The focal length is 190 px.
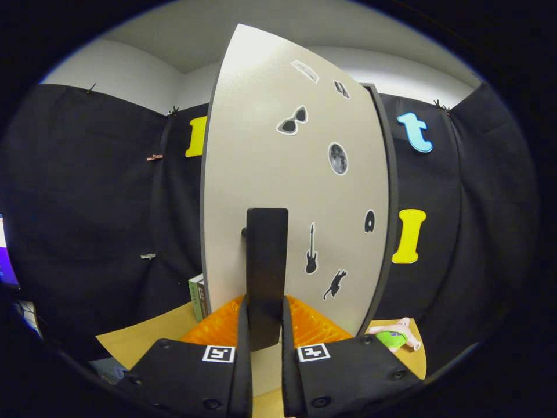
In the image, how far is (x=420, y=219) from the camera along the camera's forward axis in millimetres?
478

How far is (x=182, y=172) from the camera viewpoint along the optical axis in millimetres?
720

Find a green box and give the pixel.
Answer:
(195, 297)

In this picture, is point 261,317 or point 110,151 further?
point 110,151

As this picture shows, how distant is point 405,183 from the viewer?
0.484 metres

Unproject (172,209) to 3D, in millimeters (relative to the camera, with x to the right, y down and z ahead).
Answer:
(-441, 0, 708)

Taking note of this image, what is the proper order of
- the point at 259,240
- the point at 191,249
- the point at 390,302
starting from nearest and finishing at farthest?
the point at 259,240
the point at 390,302
the point at 191,249

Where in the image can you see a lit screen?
[2, 249]

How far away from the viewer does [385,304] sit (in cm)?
48.1

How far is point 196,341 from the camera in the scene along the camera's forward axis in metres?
0.066

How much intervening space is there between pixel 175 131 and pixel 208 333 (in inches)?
37.20

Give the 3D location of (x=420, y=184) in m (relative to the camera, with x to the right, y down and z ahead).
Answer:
(0.452, -0.093, 0.476)

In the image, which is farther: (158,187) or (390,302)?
(158,187)

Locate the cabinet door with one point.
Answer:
(290,191)

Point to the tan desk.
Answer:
(139,342)

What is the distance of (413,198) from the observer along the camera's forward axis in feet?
1.581

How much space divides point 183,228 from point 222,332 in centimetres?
71.1

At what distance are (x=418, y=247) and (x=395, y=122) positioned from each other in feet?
1.518

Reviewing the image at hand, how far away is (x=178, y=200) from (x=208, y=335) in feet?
2.417

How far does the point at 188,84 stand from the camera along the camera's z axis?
33.57 inches

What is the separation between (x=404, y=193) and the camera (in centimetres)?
48.6
